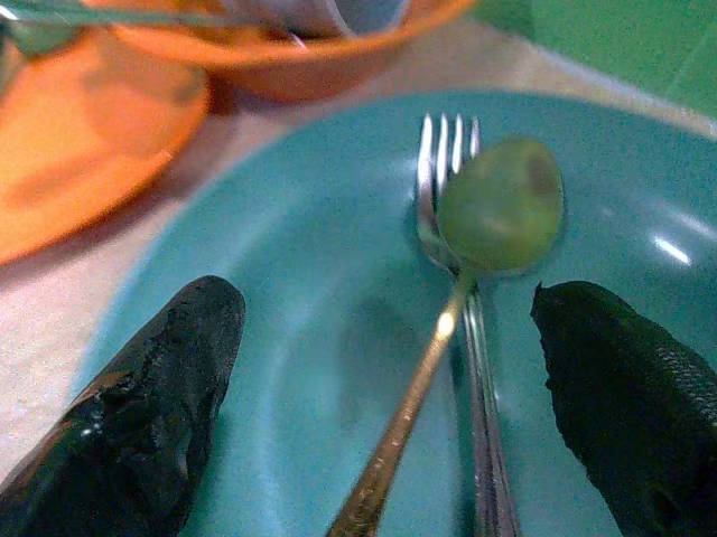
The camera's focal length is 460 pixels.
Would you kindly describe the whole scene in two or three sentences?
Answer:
A teal plate fills most of the view, holding a metal fork with a spoon resting across it. Two dark gripper fingers reach in from the lower left and lower right. In the blurry background there are an orange plate and an orange bowl with something cylindrical in it, on a pale surface, and a green area is at the upper right.
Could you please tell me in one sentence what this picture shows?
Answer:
A close-up view shows a spoon lying across a fork on a teal plate, with two black gripper fingers on either side and blurry orange dishes behind.
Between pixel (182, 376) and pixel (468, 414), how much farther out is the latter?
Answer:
In this image, pixel (468, 414) is behind pixel (182, 376) by roughly 0.05 m.
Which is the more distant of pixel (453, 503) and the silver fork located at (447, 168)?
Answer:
Of pixel (453, 503) and the silver fork located at (447, 168), the more remote from the camera is the silver fork located at (447, 168).
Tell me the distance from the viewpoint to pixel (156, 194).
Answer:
Pixel (156, 194) is at a depth of 0.18 m.
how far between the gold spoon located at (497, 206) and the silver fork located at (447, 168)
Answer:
Going straight from the gold spoon located at (497, 206) to the silver fork located at (447, 168) covers 0.03 m.
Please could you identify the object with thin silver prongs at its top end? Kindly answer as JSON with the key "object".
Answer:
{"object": "fork"}
